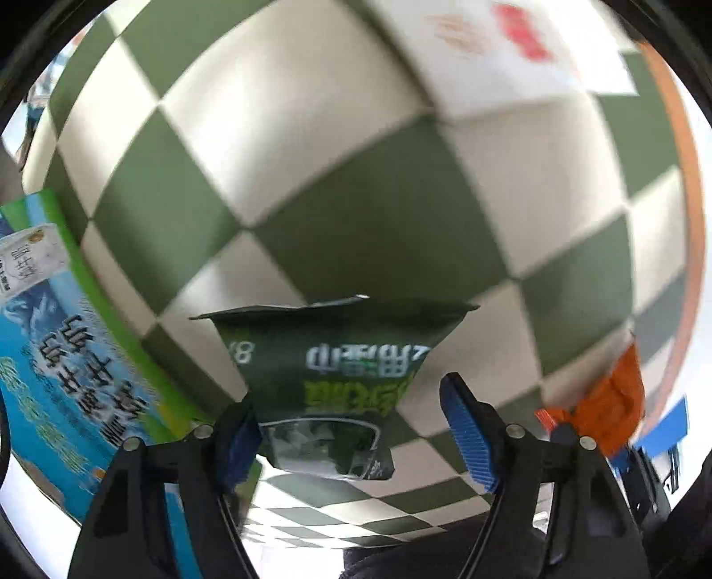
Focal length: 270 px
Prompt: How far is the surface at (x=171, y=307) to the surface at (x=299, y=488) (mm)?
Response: roughly 174 mm

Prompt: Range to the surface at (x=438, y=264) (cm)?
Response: roughly 8.9 cm

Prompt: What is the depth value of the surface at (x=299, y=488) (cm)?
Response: roughly 18.3 cm

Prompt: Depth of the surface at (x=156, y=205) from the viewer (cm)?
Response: roughly 7.8 cm

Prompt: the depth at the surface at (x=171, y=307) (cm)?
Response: roughly 10.1 cm

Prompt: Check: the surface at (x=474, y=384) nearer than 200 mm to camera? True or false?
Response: true

